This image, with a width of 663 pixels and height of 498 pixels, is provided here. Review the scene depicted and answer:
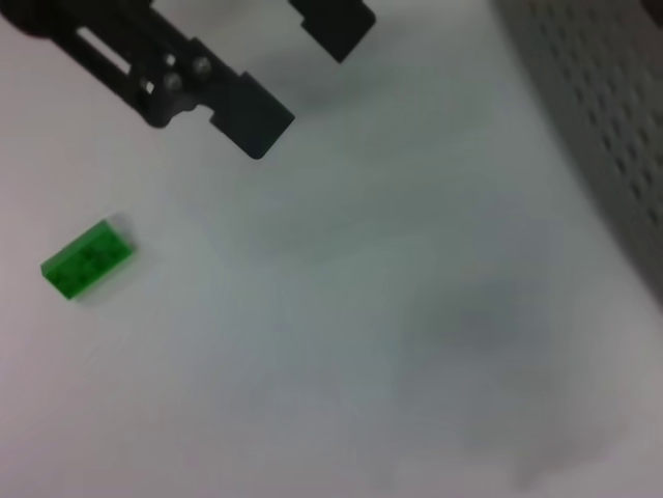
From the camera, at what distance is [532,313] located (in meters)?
0.239

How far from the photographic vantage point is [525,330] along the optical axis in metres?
0.237

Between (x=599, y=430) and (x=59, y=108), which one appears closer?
(x=599, y=430)

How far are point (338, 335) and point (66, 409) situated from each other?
10.7 centimetres

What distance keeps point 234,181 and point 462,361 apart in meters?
0.119

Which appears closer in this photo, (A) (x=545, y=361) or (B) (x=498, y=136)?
(A) (x=545, y=361)

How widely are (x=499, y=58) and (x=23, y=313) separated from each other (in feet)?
0.741

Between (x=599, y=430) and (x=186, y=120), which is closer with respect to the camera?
(x=599, y=430)

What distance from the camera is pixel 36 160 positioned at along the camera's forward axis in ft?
0.905

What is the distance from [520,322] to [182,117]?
6.55 inches

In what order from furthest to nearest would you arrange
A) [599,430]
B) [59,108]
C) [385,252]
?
[59,108]
[385,252]
[599,430]

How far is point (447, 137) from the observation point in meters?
0.265

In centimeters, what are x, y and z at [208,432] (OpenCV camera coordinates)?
(-4.8, 6.7, 23.3)

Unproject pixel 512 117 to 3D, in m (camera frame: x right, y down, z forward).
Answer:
(0.074, -0.056, 0.266)

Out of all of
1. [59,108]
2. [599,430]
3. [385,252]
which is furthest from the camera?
[59,108]

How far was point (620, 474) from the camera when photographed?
219 millimetres

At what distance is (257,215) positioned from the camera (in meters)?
0.260

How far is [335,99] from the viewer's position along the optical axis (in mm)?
275

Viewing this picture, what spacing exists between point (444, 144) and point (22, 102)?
0.623 feet

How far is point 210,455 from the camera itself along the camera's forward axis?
0.231 meters

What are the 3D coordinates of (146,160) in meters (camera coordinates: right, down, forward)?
(-0.082, -0.039, 0.272)

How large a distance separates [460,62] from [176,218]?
14.0cm

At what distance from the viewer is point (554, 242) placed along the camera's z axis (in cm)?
24.8
